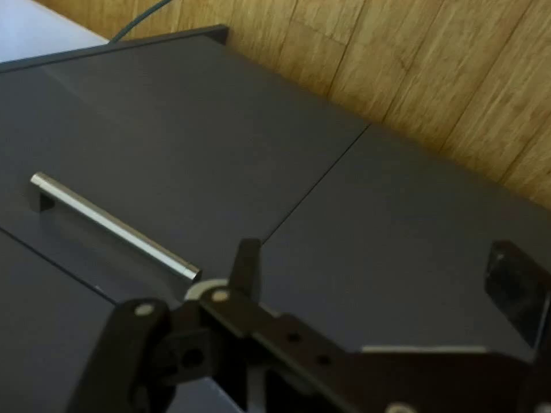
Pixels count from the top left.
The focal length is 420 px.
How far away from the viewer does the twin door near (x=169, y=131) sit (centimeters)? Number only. 58.6
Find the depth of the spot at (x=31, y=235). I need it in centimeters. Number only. 38.4
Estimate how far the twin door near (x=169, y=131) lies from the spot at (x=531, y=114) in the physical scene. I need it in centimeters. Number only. 65.0
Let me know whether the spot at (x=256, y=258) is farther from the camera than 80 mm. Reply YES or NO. YES
